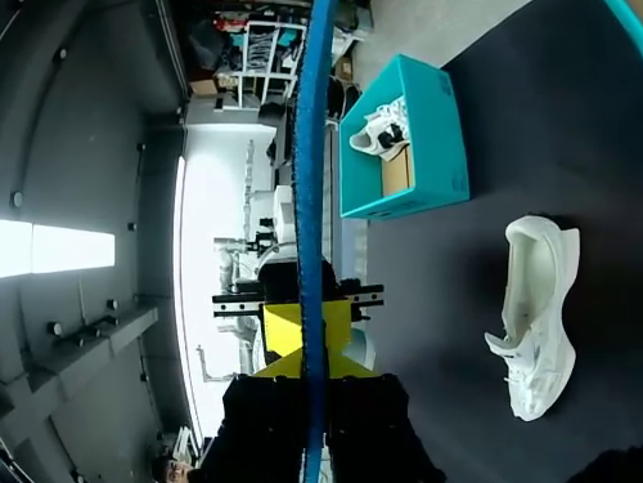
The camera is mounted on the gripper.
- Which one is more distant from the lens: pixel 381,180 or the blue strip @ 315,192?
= pixel 381,180
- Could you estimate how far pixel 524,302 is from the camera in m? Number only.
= 0.29
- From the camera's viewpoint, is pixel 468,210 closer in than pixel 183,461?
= Yes
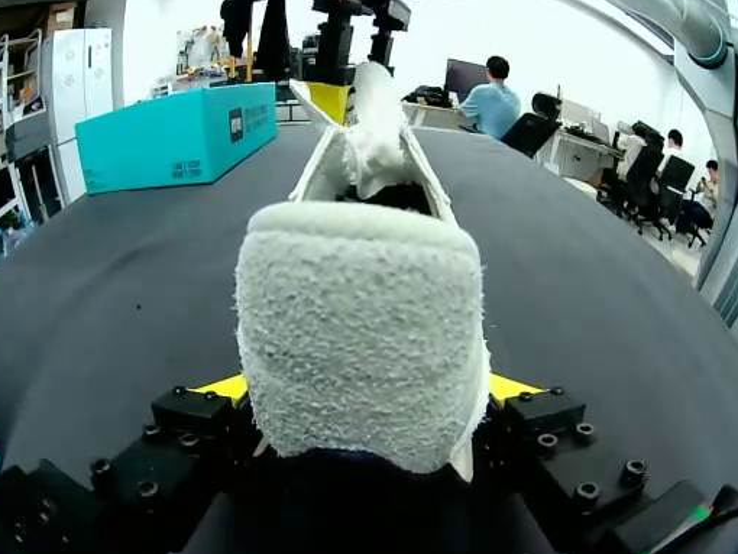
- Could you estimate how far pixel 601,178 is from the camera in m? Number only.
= 2.59
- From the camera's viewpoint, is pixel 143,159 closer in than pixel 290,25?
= Yes
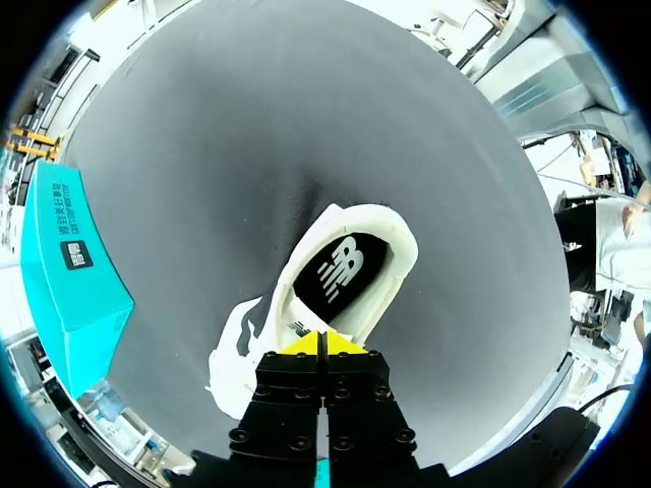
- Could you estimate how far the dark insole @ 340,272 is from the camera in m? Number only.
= 0.19
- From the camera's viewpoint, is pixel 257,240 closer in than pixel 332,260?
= No
